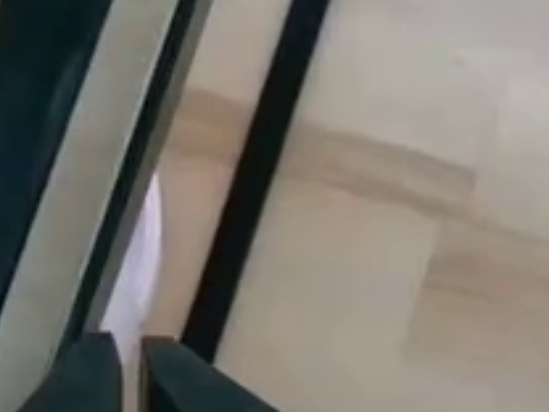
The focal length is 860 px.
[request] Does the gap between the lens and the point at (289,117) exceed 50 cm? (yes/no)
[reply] no
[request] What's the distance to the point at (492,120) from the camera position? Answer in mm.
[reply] roughly 263 mm
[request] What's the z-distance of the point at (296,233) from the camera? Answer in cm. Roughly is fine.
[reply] roughly 26 cm
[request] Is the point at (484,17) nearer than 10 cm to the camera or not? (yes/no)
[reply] no
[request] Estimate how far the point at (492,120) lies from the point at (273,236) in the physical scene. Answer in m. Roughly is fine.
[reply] roughly 0.07 m
